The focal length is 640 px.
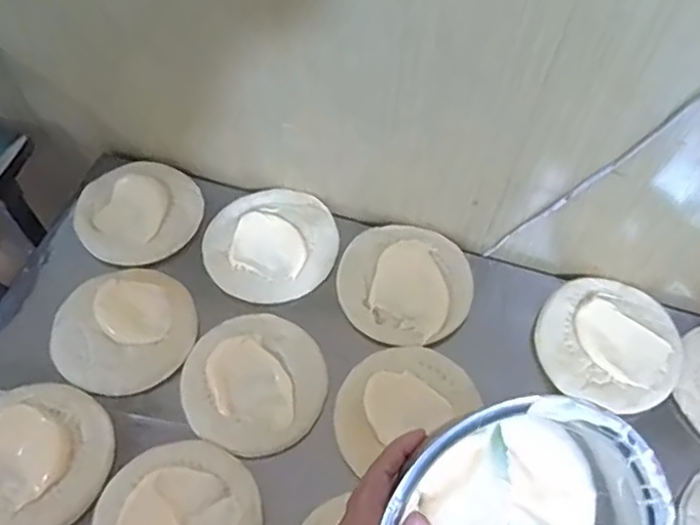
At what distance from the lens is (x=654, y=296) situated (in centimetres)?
73.2

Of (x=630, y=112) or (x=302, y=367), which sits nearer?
(x=630, y=112)

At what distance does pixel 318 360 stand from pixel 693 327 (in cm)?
41.6

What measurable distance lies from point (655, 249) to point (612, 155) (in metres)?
0.15

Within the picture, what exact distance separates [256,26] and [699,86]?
0.39m

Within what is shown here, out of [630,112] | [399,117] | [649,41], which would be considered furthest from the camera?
[399,117]

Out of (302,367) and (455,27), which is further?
(302,367)

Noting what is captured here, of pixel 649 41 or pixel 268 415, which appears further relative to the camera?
pixel 268 415

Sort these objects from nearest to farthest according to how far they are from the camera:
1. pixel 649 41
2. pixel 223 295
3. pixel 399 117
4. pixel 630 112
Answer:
pixel 649 41 → pixel 630 112 → pixel 399 117 → pixel 223 295

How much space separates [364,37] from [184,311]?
0.34 meters

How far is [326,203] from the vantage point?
0.77 meters

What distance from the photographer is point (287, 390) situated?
2.121ft

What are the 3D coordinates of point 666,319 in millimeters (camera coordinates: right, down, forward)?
(353, 64, 713)

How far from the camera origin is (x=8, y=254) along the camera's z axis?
104.6 centimetres

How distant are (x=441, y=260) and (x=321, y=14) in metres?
0.30

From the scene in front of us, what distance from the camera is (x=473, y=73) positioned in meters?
0.56

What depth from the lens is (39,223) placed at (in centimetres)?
84.1

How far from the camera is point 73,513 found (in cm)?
58.8

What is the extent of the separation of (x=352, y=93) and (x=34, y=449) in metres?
0.46

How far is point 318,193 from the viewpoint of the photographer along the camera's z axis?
30.24 inches

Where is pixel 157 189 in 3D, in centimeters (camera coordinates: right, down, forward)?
(-22.9, -8.7, 76.0)

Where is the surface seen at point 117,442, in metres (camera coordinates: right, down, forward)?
(-0.227, 0.176, 0.624)

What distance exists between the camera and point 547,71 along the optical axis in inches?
20.67
